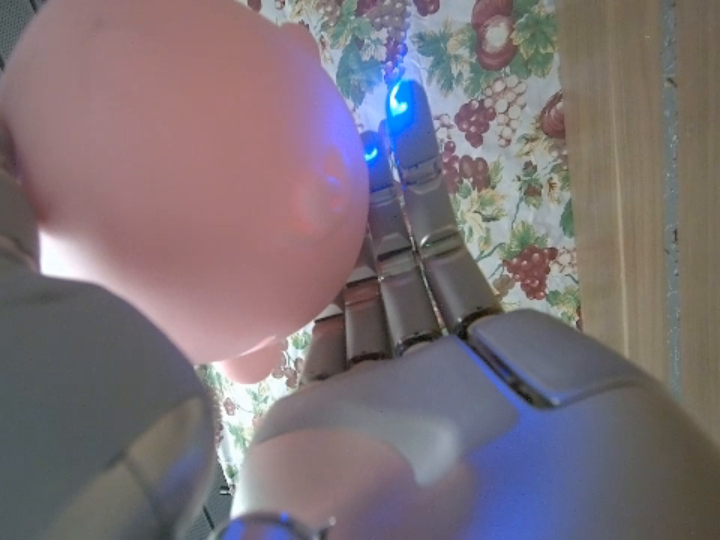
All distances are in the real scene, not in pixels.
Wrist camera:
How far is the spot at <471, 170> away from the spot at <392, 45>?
217 mm.
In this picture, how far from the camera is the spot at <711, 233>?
245 mm.
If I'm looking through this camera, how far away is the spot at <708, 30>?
221 mm.
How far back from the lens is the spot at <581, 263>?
533 mm.
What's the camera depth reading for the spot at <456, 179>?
561 mm.
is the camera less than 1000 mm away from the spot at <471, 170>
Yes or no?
Yes.
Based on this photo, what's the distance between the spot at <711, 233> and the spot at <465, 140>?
350 mm.
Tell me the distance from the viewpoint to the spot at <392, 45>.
531 mm.
